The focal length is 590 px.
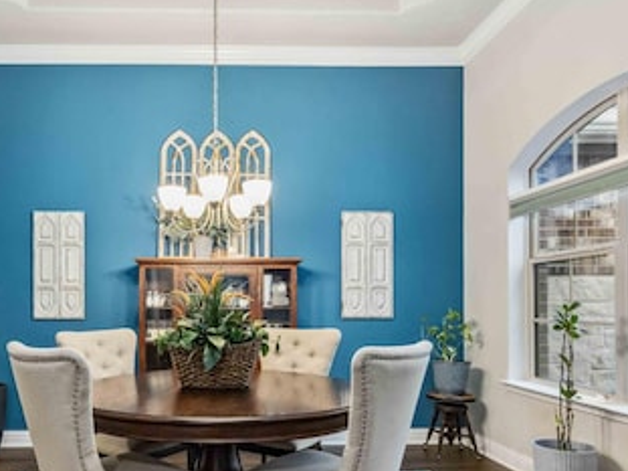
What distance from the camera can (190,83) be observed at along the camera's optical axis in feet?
15.7

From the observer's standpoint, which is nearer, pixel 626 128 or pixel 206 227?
pixel 626 128

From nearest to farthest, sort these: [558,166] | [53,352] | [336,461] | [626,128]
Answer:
1. [53,352]
2. [336,461]
3. [626,128]
4. [558,166]

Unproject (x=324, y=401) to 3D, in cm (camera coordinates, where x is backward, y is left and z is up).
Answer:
(-237, -3, -68)

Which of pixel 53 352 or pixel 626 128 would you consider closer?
pixel 53 352

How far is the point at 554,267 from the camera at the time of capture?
4186 mm

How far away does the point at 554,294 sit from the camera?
417 cm

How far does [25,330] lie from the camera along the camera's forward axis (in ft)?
14.2

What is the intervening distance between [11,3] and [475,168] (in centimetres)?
360

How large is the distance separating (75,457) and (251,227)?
301 centimetres

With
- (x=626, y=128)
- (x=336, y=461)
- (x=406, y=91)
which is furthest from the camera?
(x=406, y=91)

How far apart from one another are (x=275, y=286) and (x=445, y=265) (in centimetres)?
142

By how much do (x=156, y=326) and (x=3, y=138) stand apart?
196 cm

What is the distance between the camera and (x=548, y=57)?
407 cm

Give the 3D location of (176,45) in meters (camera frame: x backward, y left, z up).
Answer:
(-4.74, 1.11, 1.47)

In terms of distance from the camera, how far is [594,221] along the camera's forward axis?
3.83 m

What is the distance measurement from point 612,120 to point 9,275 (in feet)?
13.9

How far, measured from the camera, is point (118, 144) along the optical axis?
4.66 metres

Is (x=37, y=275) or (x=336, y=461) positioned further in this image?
(x=37, y=275)

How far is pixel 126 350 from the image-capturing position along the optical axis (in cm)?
346

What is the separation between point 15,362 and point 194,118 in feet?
10.5

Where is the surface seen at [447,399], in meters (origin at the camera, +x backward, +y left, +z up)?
(-4.31, -0.92, -1.18)

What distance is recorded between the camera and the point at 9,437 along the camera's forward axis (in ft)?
13.8
